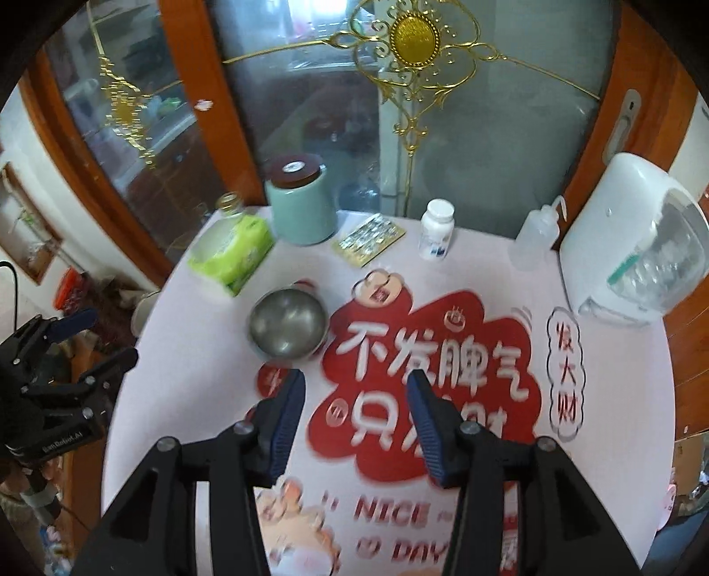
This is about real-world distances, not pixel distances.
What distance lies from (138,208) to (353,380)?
99.5 cm

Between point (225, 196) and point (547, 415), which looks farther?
point (225, 196)

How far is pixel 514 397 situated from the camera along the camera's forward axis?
1.051 feet

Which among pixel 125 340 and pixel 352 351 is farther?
pixel 125 340

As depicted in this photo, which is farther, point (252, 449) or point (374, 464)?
point (374, 464)

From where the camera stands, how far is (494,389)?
0.33 m

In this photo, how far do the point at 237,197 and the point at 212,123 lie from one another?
0.17m

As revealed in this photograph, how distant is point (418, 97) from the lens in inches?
12.10

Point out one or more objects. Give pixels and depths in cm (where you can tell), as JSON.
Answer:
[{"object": "squeeze bottle", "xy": [534, 239], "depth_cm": 35.7}, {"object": "white pill bottle", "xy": [437, 231], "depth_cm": 37.7}, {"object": "white appliance", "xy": [634, 248]}]

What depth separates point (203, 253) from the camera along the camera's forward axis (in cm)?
38.5

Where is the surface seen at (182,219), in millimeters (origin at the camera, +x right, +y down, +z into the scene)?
(-607, -298, 775)

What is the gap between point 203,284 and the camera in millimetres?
449

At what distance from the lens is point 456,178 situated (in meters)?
0.43

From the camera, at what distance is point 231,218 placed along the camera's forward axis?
0.41 meters

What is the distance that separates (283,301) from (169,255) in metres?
0.95

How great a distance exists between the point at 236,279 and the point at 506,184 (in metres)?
0.51

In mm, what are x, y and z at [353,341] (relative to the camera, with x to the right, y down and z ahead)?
(-3, 52, 380)

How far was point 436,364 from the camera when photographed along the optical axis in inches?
14.00
